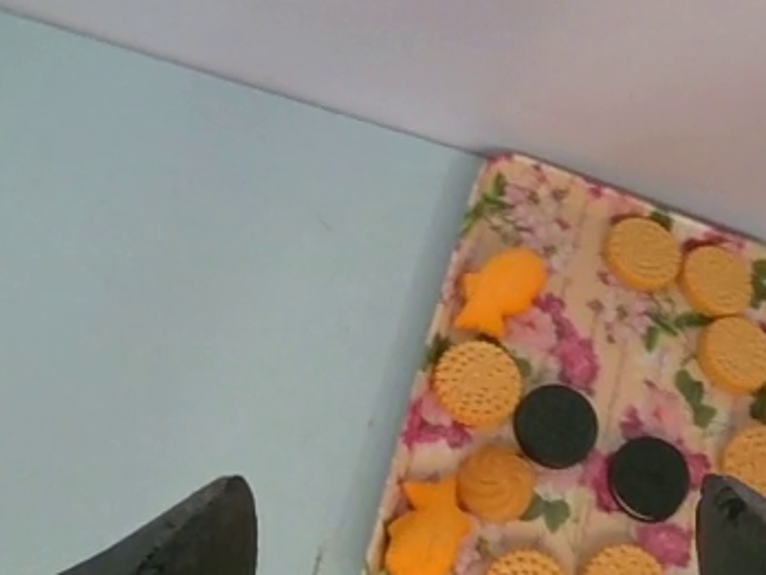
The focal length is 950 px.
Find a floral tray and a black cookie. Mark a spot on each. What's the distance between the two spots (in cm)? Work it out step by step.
Floral tray: at (599, 338), depth ≈ 55.1 cm
Black cookie: at (553, 419), depth ≈ 51.0 cm
Gap across the image ≈ 5.5 cm
Depth gap = 55.1 − 51.0 = 4.1 cm
Distance = √(gap across the image² + depth gap²) = √(5.5² + 4.1²) = 6.9 cm
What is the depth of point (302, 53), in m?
0.53
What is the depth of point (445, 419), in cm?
50.6
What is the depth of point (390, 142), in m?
0.57
